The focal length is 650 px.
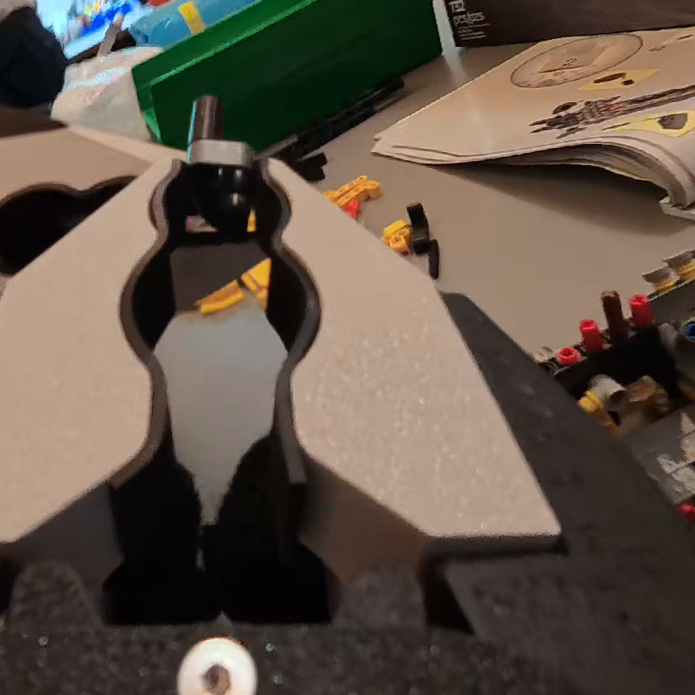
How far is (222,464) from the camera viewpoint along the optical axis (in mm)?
276

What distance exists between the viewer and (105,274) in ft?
0.303

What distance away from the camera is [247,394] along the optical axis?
1.007 feet

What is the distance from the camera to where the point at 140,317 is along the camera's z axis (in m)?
0.094

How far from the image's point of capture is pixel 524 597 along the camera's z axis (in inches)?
2.66

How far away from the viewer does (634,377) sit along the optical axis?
22.3cm

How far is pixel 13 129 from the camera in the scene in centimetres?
16.7

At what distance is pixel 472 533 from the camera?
71 mm

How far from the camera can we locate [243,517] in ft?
0.816
